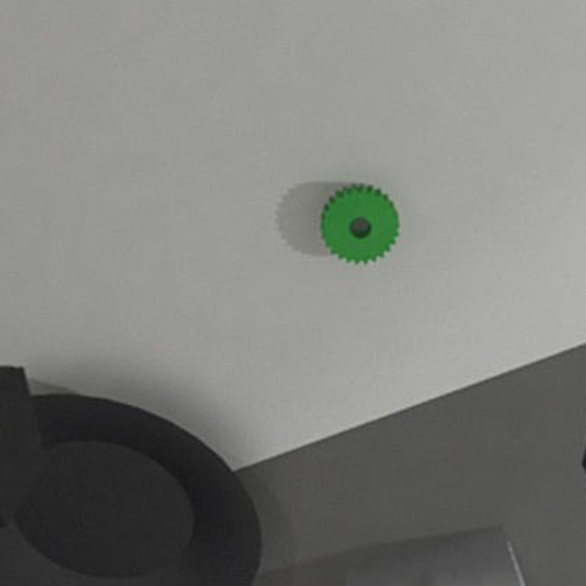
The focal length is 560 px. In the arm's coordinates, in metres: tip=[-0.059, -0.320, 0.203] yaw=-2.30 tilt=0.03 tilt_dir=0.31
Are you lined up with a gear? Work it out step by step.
Gear: at (368, 237)
Spot straight below the gripper: (329, 219)
Gap right in the picture: about 0.014 m
Gap up in the picture: about -0.006 m
Picture right, in the arm's axes = (cos(yaw), sin(yaw)) = (cos(-2.30), sin(-2.30)) = (-0.666, -0.746)
Picture up, in the arm's axes = (-sin(yaw), cos(yaw)) = (0.746, -0.666)
Move = gap right * picture right + gap up * picture up = 0.014 * (-0.666, -0.746) + (-0.006) * (0.746, -0.666) = (-0.014, -0.006) m
Target = tip + move = (-0.059, -0.320) + (-0.014, -0.006) = (-0.073, -0.326) m
Length of the move = sqrt((-0.014)^2 + (-0.006)^2) = 0.015 m
Lined up (within 0.02 m)? 0.015 < 0.02, so yes
